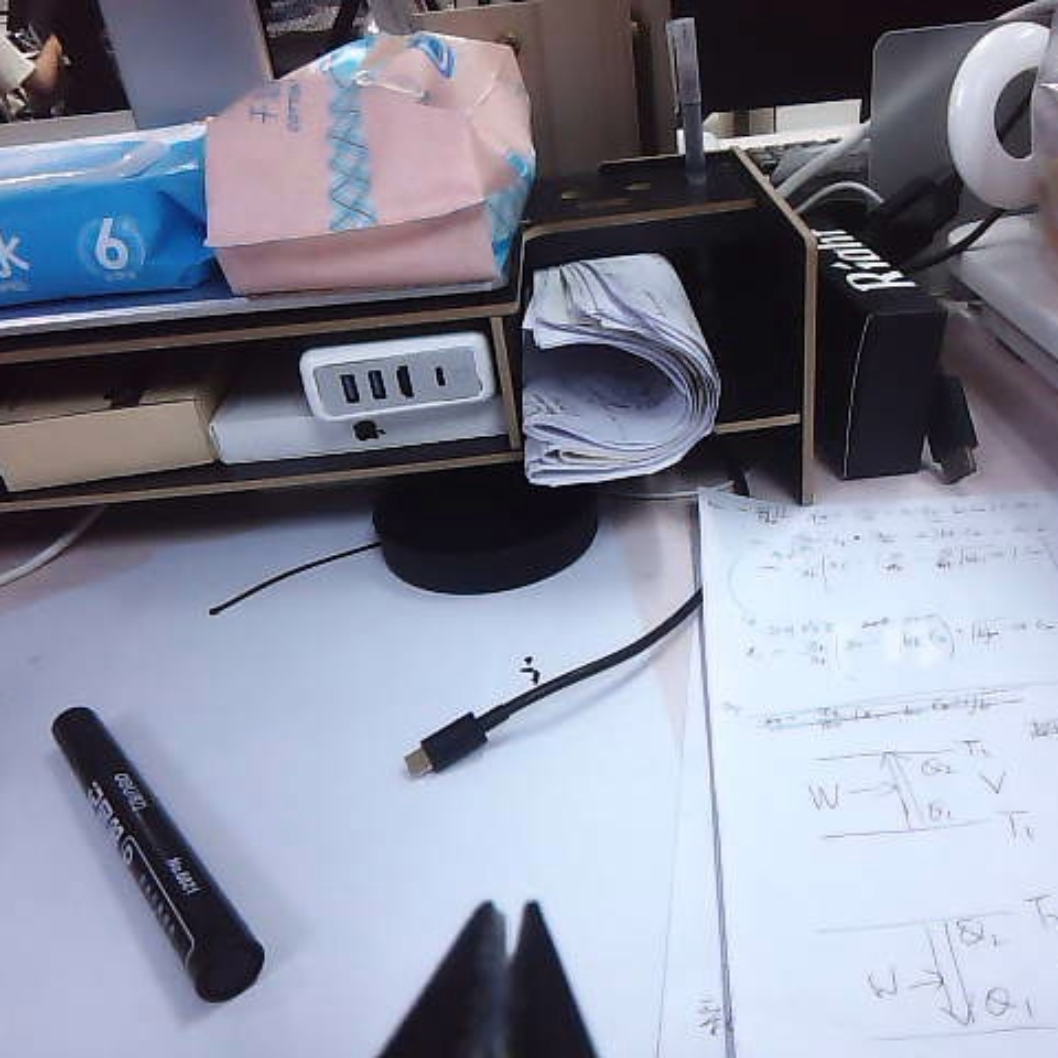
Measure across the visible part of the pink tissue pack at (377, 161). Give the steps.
Real span ≈ 14.3 cm
Edge pixels: (205, 167), (531, 157)
Apparent span = √((531 - 205)² + (167 - 157)²) = 326 px
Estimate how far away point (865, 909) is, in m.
0.267
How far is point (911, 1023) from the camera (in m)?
0.239
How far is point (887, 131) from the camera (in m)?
0.615
